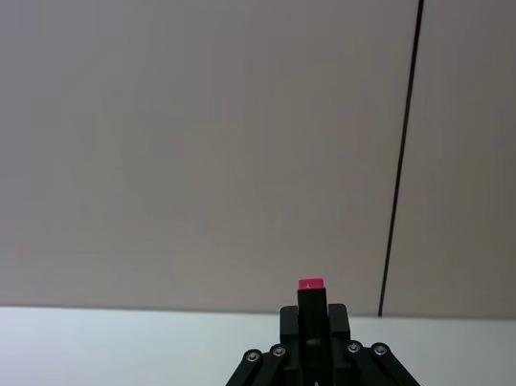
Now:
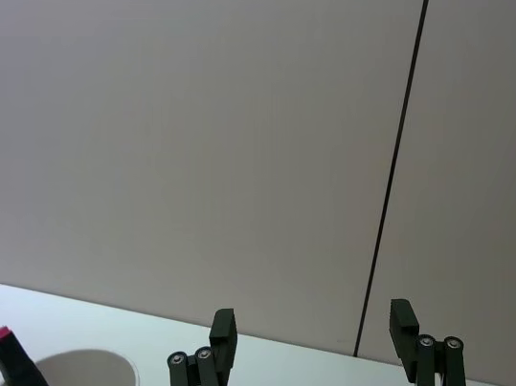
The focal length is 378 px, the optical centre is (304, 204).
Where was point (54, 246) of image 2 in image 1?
[16, 232]
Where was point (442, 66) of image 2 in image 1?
out of view
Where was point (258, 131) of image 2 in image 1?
[226, 61]
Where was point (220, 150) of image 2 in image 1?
[183, 93]
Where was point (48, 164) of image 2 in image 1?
out of view
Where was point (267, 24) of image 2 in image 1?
out of view
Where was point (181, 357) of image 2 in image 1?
on the gripper
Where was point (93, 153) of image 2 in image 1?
[25, 121]
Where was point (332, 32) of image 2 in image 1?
out of view
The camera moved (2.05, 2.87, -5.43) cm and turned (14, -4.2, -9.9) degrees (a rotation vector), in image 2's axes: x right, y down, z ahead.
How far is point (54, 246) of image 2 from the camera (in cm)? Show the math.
In image 1: (16, 232)
Lens distortion: small
Without the rotation = (16, 232) rotated by (-14, 4.2, 9.9) degrees = (41, 276)
Parallax in y = 276 - 246 = 30 px
Pixels from centre = 276 - 204 = 72 px
Depth = (focal length · move down - pixels from centre · move ahead) / parallax = (378 · 2.87 - 72 · (-5.43)) / 30 = (1084.86 - (-390.96)) / 30 = 1475.82 / 30 = 49.2 cm
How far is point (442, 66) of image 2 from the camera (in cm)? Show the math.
In image 1: out of view, so can't triangulate
Estimated depth ≈ 33.8 cm
